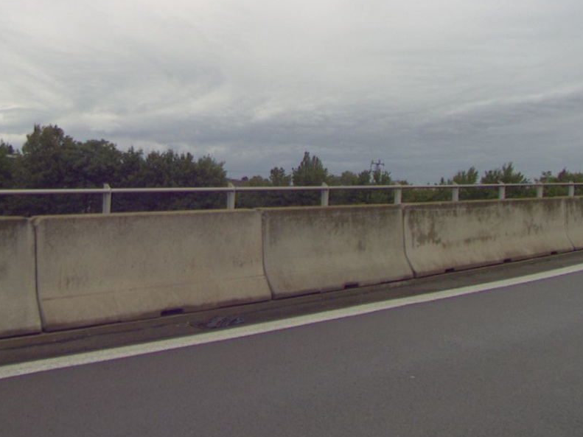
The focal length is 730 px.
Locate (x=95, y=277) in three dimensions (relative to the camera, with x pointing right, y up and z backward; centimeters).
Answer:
(-189, -56, -693)

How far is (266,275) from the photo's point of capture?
28.5 ft

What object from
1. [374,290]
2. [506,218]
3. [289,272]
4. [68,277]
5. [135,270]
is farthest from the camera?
[506,218]

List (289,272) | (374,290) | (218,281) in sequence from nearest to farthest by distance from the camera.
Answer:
(218,281), (289,272), (374,290)

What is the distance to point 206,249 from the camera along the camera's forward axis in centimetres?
802

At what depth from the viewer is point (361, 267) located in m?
10.0

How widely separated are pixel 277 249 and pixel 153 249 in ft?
6.09

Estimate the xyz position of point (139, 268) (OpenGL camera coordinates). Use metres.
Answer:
(-1.54, -0.50, -7.34)

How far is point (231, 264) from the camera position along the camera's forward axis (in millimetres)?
8311

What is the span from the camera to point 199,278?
7.90 meters

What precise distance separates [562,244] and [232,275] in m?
8.79

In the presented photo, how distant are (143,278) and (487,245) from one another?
23.5 feet

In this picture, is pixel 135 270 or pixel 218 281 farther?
pixel 218 281

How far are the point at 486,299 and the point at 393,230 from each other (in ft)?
5.59

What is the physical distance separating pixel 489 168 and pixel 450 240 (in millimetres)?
72211

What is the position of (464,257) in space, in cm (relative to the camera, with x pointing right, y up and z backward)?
(255, -55, -1213)

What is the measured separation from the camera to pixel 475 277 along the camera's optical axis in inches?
468

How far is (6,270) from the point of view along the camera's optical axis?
6230 millimetres

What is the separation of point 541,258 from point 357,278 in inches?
217

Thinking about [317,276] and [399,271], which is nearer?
[317,276]

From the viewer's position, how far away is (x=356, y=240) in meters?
10.1

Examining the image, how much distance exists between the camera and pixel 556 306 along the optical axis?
30.0 feet

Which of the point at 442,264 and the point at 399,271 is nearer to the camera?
the point at 399,271
